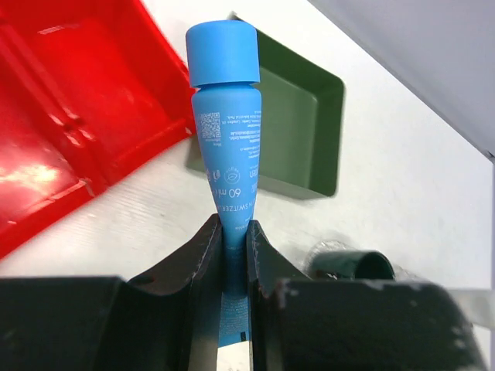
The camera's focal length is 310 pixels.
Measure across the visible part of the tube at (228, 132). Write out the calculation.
Real span ≈ 13.0 cm
Edges: (220, 20), (244, 339)
Span in the image = √((244 − 220)² + (339 − 20)²) = 320 px
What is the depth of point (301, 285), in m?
0.033
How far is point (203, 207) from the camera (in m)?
0.374
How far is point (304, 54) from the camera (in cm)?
49.8
